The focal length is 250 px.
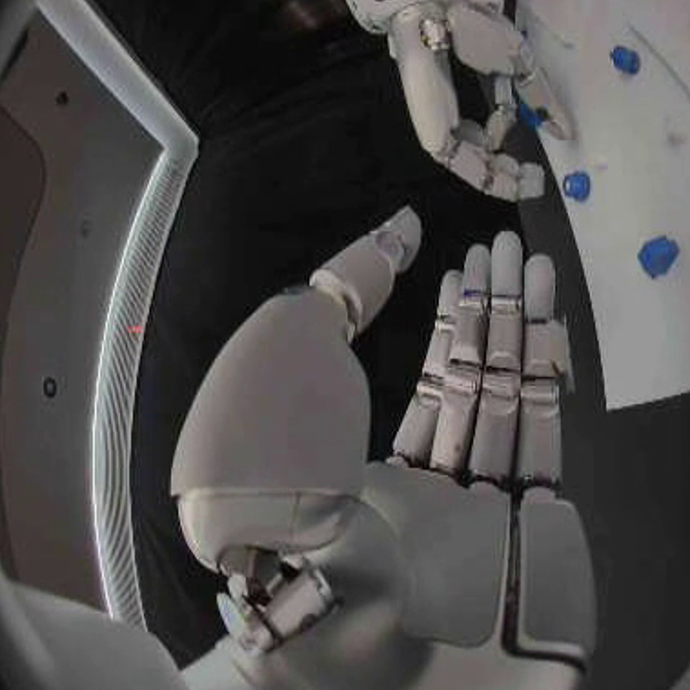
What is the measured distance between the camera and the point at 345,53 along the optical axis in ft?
3.14

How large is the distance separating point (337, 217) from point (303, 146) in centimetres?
41.0

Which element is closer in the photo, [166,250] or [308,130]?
[308,130]

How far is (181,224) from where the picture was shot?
4.233 feet

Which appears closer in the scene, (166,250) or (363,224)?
(363,224)

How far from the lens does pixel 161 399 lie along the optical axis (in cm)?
103.3

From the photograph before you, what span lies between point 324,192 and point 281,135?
18.70 inches

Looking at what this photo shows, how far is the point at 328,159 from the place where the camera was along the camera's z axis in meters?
0.88

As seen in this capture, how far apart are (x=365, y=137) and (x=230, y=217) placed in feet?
2.22

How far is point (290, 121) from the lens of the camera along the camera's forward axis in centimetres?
103.0

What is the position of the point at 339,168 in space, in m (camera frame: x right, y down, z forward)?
(-0.032, -0.525, 0.842)

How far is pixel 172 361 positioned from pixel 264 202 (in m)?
0.72

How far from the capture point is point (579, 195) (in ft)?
0.43

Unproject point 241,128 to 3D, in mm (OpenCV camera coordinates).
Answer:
(-662, -1019, 1222)

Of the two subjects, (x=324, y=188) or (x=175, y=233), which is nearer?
(x=324, y=188)

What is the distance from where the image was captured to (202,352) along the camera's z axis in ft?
3.13

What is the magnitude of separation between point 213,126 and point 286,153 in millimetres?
888

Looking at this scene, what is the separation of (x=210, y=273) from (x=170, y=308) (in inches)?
13.23

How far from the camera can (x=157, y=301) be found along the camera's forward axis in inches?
48.21

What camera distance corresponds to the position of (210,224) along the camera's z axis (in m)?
1.12

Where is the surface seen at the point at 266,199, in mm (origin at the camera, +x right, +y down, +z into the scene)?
(-346, -488, 973)
